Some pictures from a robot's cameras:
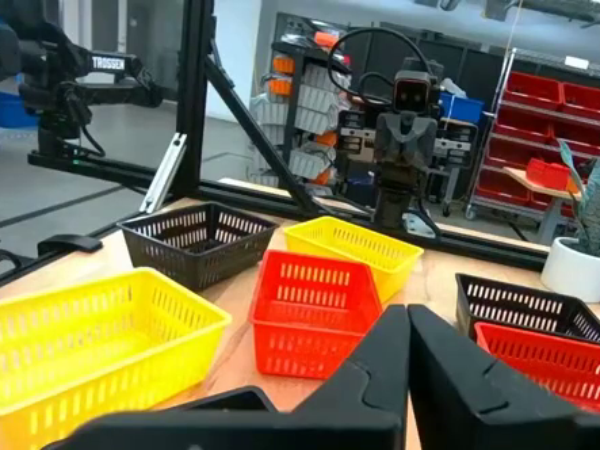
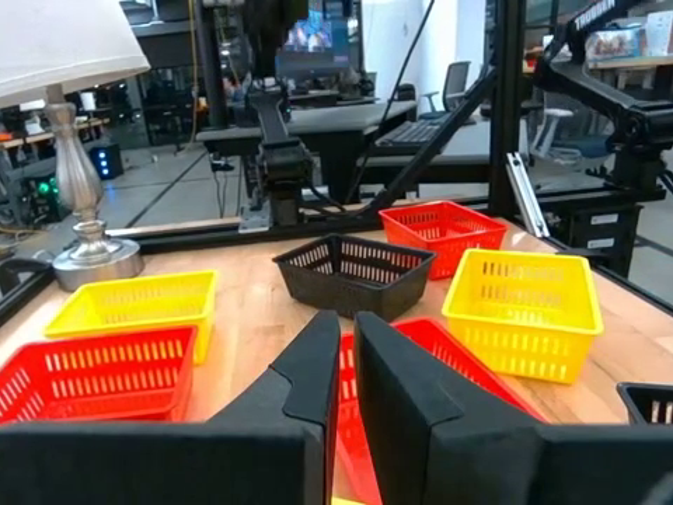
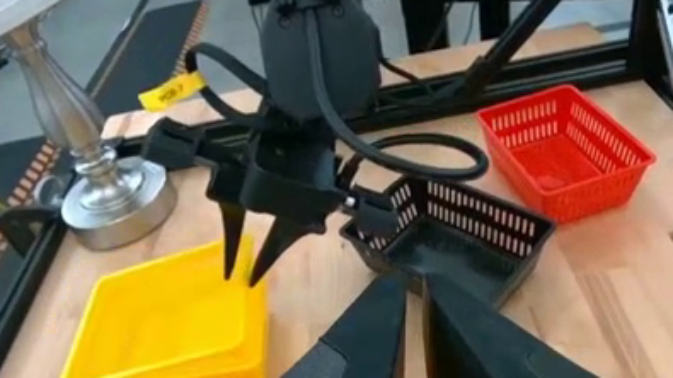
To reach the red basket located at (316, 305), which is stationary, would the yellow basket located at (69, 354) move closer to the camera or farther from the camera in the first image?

farther

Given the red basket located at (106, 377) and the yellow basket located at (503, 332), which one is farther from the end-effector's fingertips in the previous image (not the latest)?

red basket

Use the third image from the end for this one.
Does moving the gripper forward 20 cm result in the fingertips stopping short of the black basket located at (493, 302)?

yes

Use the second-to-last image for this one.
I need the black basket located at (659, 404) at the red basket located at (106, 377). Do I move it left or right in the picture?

left

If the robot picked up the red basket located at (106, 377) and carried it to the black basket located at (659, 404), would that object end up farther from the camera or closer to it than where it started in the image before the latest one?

closer

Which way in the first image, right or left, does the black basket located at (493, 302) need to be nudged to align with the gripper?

left

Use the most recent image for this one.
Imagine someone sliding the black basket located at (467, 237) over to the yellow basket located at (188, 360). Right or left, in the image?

left

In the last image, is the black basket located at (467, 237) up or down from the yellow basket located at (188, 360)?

up

